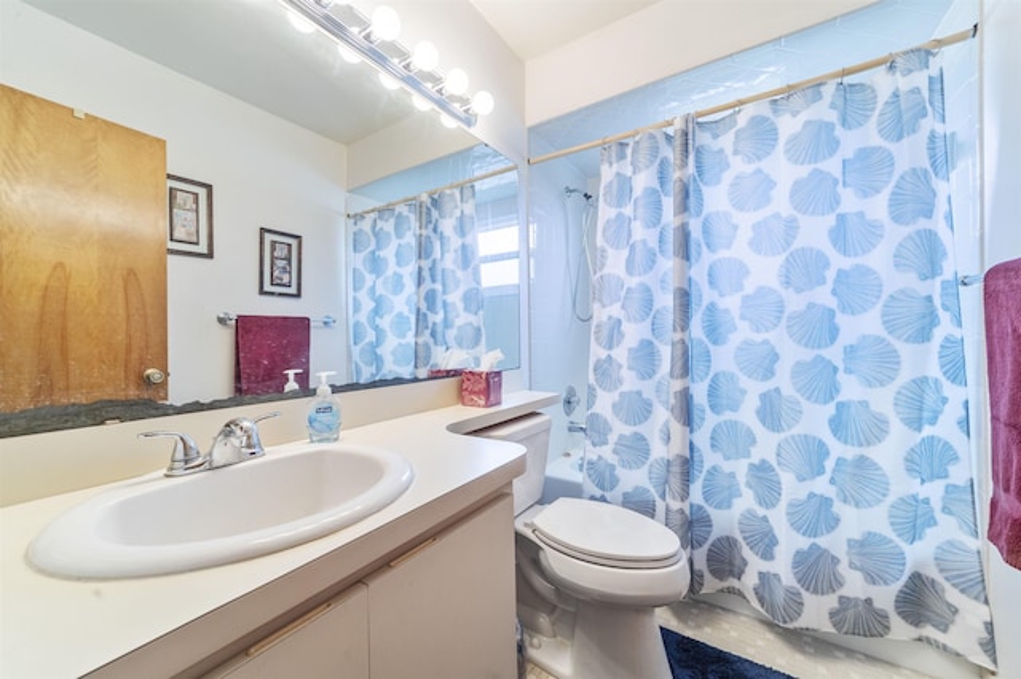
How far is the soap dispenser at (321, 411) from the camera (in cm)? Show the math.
Opposite edges: (324, 371), (324, 442)
Actual size ≈ 16.8 cm
Size in pixels = 442 − 371 = 71 px
Focal length ≈ 380 px
Depth = focal length × actual size ÷ size in pixels = 380 × 16.8 ÷ 71 = 89.9 cm
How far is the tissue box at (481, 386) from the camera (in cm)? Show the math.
Opposite edges: (459, 388), (502, 388)
Actual size ≈ 15.2 cm
Size in pixels = 502 − 459 = 43 px
Depth = focal length × actual size ÷ size in pixels = 380 × 15.2 ÷ 43 = 134.3 cm
